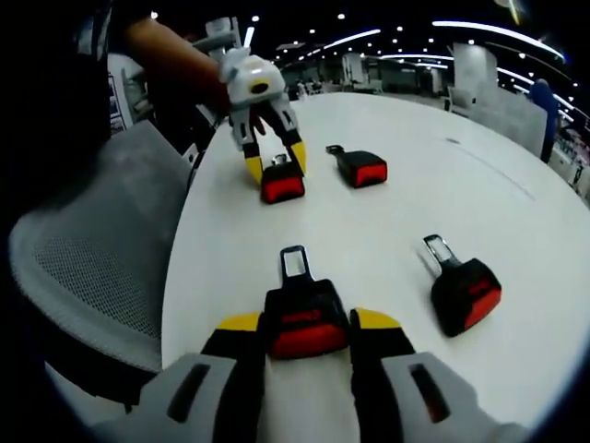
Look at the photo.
(1) distance from camera to pixel 363,323? Use a full sentence.
Solution: In this image, the depth of pixel 363,323 is roughly 3.5 inches.
(2) distance from camera to pixel 299,233? Use a full sentence.
Solution: In this image, the depth of pixel 299,233 is roughly 7.6 inches.
(3) distance from camera to pixel 406,261? Use a full sentence.
Solution: In this image, the depth of pixel 406,261 is roughly 5.8 inches.
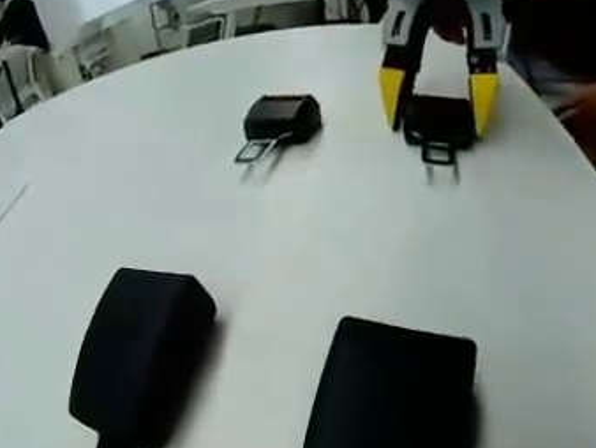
(4) distance from camera to pixel 260,351? Use a full sentence.
Solution: In this image, the depth of pixel 260,351 is roughly 5.9 inches.
(5) distance from camera to pixel 94,302? Use a full sentence.
Solution: In this image, the depth of pixel 94,302 is roughly 7.5 inches.
(6) distance from camera to pixel 487,279? Use a full sentence.
Solution: In this image, the depth of pixel 487,279 is roughly 6.1 inches.
